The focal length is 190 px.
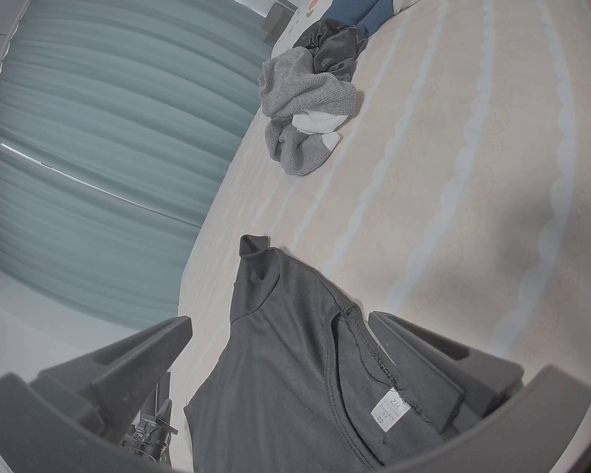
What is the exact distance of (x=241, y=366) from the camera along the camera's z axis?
258 millimetres

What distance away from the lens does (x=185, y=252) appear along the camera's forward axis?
154.2 centimetres

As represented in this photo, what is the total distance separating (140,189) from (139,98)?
0.66 m

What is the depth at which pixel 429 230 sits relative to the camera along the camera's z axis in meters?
0.13

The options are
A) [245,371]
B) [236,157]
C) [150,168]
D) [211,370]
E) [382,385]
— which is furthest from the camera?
[150,168]

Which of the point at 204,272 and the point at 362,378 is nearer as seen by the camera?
the point at 362,378

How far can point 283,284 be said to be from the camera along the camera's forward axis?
0.796ft

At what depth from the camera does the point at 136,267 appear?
1.43 metres

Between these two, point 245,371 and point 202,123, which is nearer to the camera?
point 245,371

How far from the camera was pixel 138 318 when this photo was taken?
5.599 ft

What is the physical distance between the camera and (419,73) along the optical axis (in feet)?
0.52

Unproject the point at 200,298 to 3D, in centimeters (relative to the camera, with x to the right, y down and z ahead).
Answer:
(-33.1, 22.3, 62.3)

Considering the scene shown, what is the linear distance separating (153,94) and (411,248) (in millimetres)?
1597

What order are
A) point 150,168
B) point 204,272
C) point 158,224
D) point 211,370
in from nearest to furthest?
point 211,370
point 204,272
point 150,168
point 158,224

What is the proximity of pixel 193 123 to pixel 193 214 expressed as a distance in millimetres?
698

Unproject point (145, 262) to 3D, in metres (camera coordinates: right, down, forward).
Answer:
(-1.341, 0.264, 1.449)

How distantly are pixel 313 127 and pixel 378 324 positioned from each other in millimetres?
283

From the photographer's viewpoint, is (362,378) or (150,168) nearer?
(362,378)

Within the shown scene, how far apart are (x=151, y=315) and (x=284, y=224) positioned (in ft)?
7.65

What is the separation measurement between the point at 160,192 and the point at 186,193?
0.663 ft

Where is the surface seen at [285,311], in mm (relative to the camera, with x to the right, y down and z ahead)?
(-11, 89, 224)

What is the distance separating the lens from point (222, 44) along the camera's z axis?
90.3 centimetres

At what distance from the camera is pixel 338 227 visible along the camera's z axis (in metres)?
0.21
